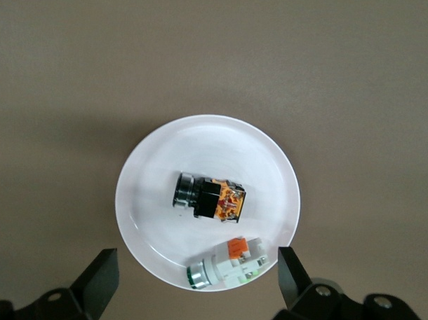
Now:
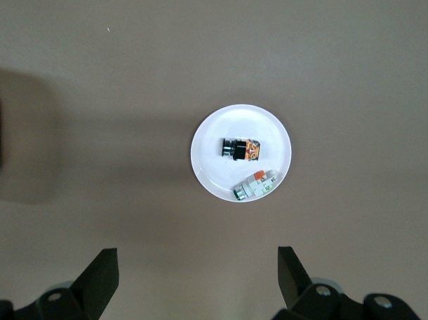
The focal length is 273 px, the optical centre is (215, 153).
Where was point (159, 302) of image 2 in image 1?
out of view
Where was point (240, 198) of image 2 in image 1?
[196, 286]
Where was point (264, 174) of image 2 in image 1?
[247, 246]
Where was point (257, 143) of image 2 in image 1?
[241, 192]
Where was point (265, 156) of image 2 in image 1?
[252, 213]
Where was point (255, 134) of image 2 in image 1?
[240, 173]
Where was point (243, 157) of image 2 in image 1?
[211, 213]
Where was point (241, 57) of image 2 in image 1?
[231, 33]
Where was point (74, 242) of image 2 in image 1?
out of view
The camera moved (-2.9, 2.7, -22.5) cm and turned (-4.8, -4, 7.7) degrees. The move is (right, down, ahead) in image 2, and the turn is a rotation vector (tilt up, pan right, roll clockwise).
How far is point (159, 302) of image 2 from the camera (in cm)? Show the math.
Match in image 1: out of view, so can't triangulate
Depth ≈ 59.3 cm
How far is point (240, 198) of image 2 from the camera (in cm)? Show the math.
Match in image 1: (196, 286)
Lens distortion: small
Corrected for the turn = (196, 286) rotated by (4.8, 4, -7.7) degrees = (231, 259)
Disparity in y = 259 - 198 = 61 px
Pixels from centre = 259 - 153 = 106 px
Depth = (focal length · move down - pixels from centre · move ahead) / disparity = (273 · 2.7 - 106 · (-22.5)) / 61 = (737.1 - (-2385)) / 61 = 3122.1 / 61 = 51.2 cm
